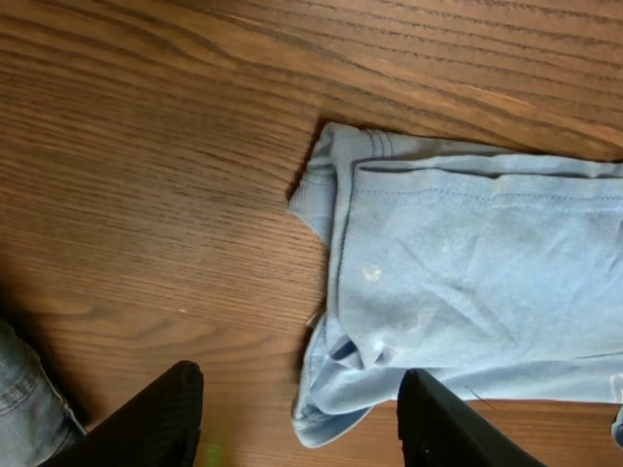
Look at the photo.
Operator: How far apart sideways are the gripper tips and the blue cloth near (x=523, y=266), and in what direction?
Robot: 4.7 in to the right
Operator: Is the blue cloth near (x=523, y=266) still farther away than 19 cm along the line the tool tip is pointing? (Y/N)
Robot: N
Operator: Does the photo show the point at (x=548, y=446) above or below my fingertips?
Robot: below
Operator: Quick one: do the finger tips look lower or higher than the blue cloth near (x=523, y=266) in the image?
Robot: lower
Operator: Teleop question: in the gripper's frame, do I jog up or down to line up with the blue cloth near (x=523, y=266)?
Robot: down
